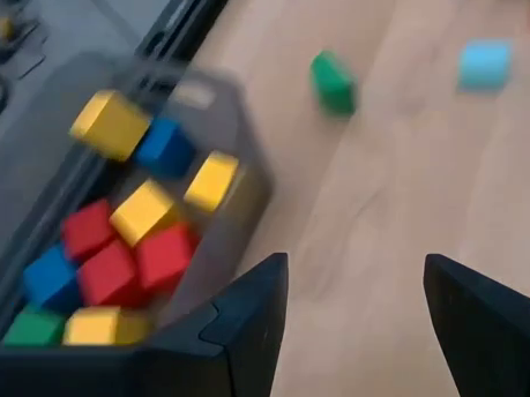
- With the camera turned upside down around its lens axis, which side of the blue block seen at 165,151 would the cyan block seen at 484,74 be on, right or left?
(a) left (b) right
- a
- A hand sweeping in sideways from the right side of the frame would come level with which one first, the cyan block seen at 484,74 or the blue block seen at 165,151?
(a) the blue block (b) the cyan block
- b
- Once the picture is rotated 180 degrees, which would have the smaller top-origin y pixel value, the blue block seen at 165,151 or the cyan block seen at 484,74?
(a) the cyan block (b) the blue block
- b
